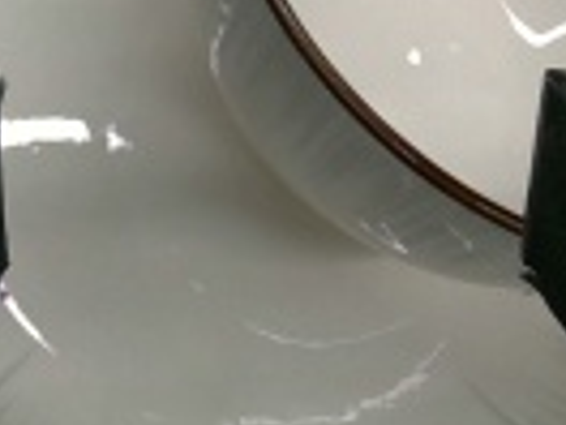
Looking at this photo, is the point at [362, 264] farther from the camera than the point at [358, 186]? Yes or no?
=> yes
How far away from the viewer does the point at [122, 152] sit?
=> 0.177 meters
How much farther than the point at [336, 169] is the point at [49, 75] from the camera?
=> 0.043 meters
